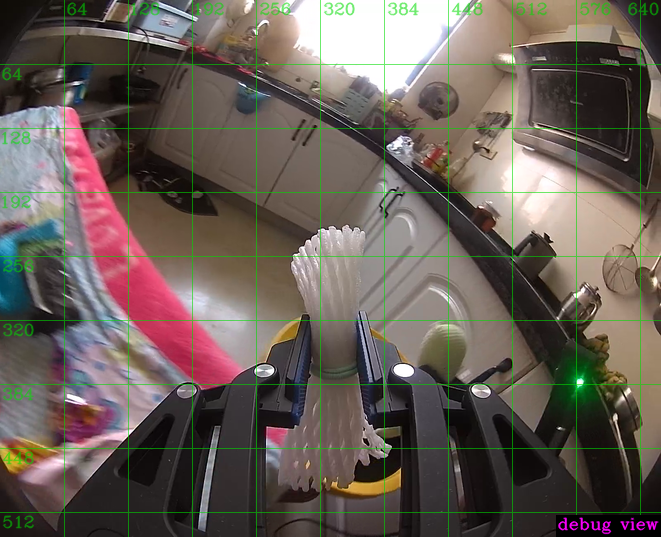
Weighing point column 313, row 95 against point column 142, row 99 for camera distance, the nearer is point column 142, row 99.
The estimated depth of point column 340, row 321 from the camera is 109 mm.
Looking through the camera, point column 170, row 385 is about 142 mm away.
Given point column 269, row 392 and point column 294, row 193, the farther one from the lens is point column 294, row 193.
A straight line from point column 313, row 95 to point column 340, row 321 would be 1693 mm long.
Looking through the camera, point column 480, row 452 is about 43 mm away.
